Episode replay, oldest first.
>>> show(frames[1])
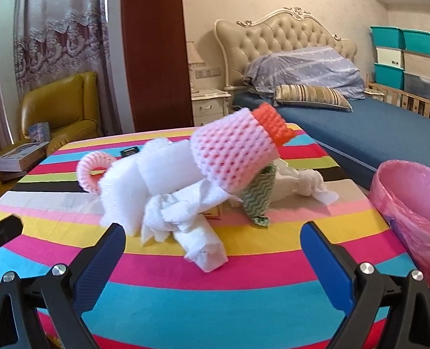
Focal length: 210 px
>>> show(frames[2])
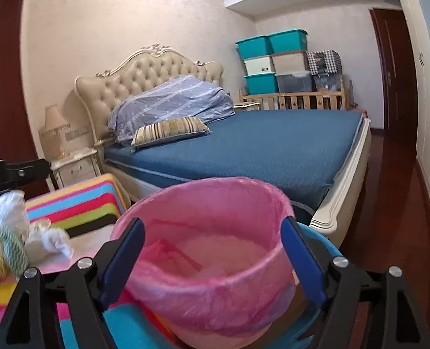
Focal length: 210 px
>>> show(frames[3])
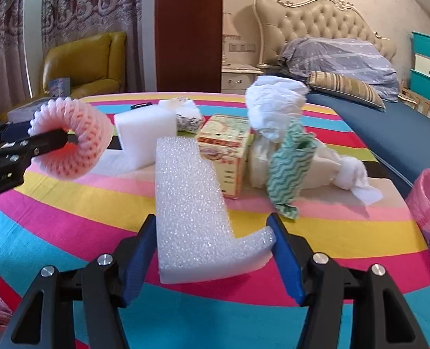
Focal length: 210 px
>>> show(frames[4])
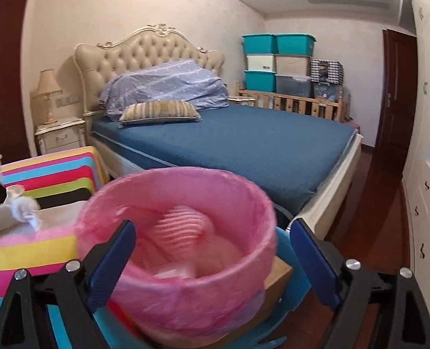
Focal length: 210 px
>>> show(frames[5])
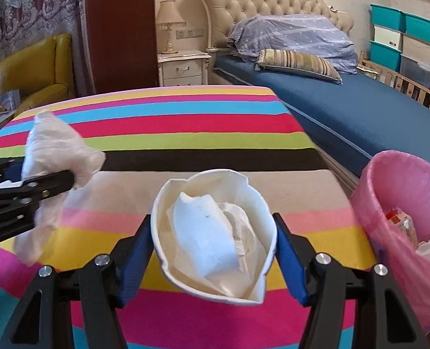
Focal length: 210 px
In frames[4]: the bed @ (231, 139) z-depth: 41 inches.
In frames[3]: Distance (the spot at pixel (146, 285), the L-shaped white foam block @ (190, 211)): 3 inches.
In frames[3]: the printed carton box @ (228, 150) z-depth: 7 inches.
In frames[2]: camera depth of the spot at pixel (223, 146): 44 inches.
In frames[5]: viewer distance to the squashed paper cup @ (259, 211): 4 inches.
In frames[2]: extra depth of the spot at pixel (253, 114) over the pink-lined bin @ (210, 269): 68 inches.
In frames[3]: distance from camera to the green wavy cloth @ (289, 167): 7 inches.
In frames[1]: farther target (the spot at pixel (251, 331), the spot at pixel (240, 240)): The spot at pixel (240, 240).
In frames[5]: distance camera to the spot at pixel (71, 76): 51 inches.
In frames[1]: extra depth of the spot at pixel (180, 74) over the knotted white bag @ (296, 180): 22 inches.
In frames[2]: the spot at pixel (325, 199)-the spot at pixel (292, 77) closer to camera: The spot at pixel (325, 199).
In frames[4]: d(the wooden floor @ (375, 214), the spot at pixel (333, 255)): 73 inches.
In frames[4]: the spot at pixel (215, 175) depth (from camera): 13 inches.
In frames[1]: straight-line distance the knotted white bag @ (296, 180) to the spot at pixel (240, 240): 4 inches.
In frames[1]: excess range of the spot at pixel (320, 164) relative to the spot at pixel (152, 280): 7 inches.
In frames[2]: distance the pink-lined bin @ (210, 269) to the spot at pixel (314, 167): 21 inches.
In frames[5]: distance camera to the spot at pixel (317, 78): 44 inches.
